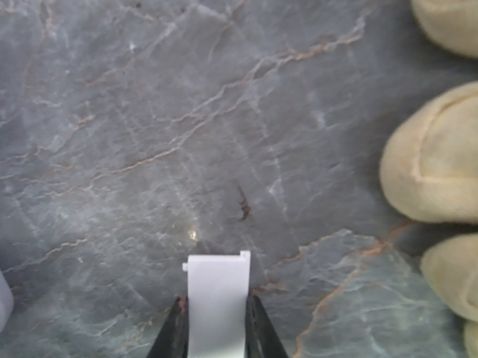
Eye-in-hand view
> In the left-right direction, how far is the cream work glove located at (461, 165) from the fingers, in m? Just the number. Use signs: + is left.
-0.062
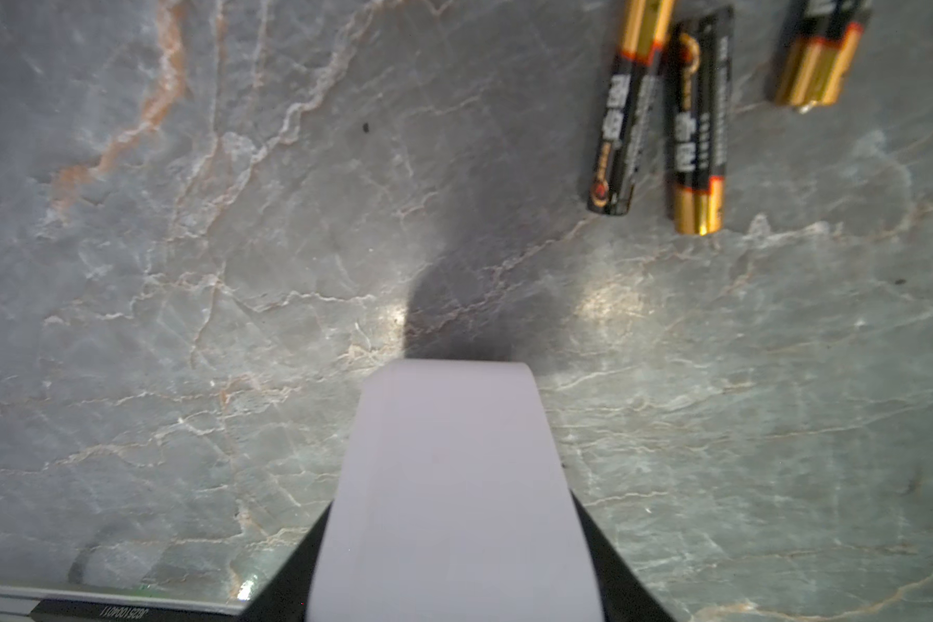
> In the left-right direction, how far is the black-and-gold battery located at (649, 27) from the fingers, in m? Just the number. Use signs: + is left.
-0.040
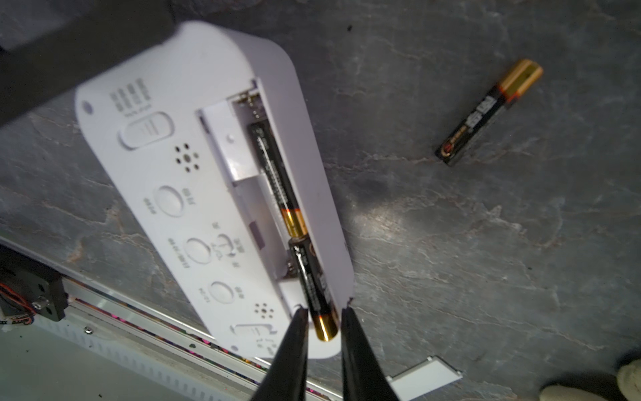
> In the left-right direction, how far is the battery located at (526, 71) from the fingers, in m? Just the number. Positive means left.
-0.074
